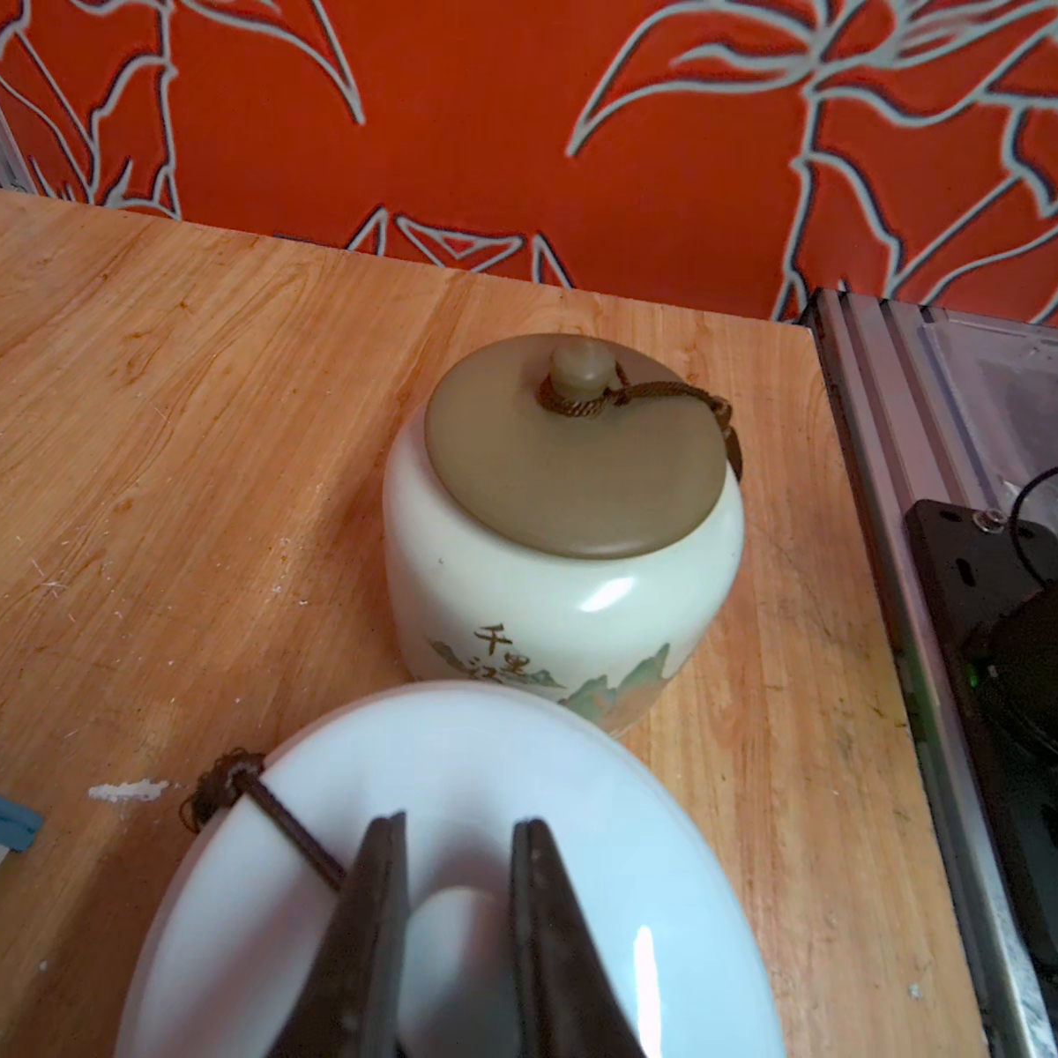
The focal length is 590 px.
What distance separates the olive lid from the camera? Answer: around 6.9 inches
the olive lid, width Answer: around 2.5 inches
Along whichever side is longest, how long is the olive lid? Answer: around 3.7 inches
